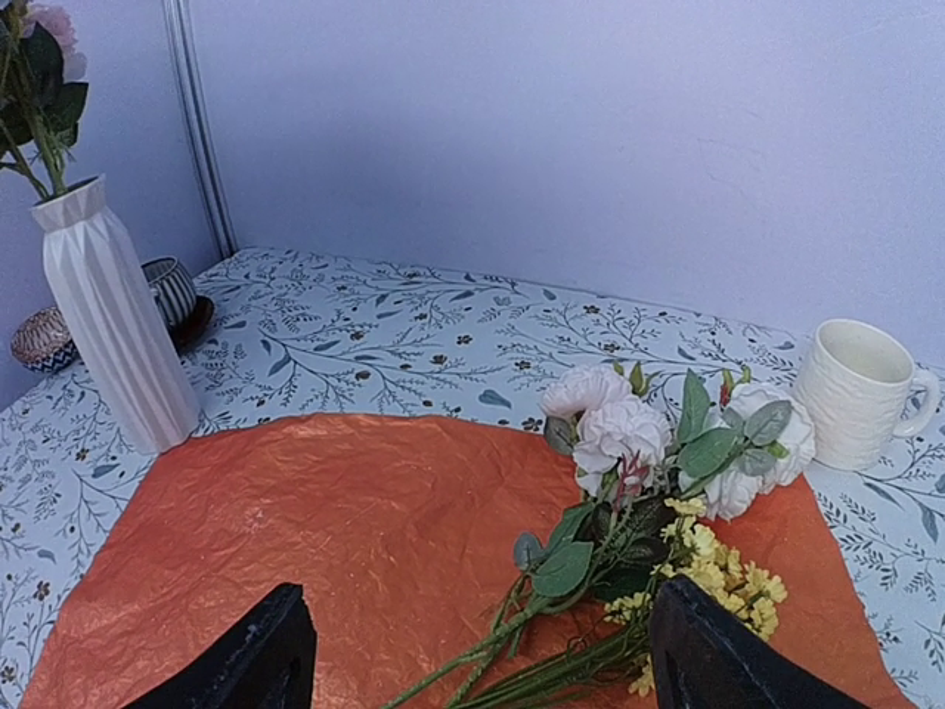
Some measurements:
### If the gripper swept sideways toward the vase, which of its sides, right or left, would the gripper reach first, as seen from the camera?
right

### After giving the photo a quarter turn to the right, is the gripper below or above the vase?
below

